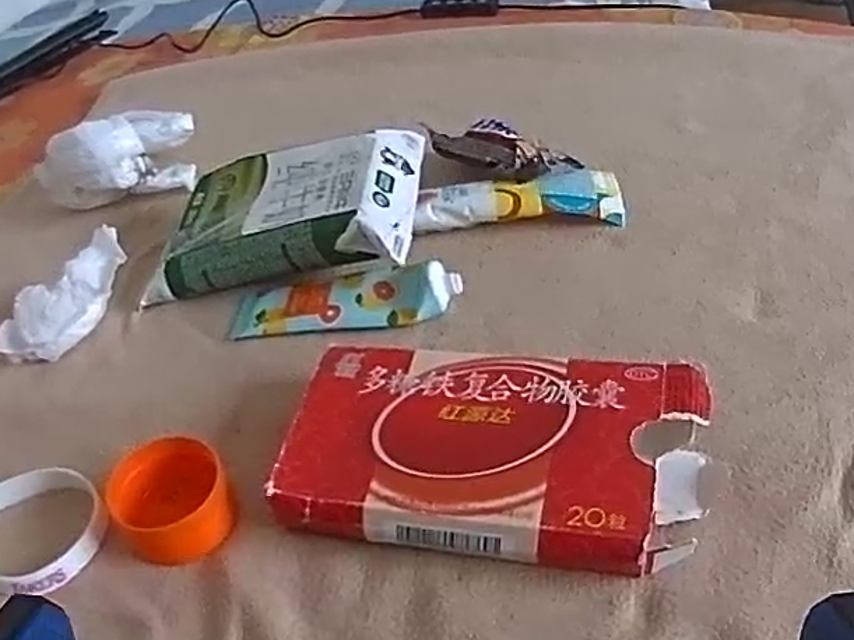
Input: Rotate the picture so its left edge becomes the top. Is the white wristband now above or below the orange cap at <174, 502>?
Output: Above.
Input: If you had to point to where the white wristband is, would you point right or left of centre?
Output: Left.
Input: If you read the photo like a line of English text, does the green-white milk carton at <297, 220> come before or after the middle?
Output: Before.
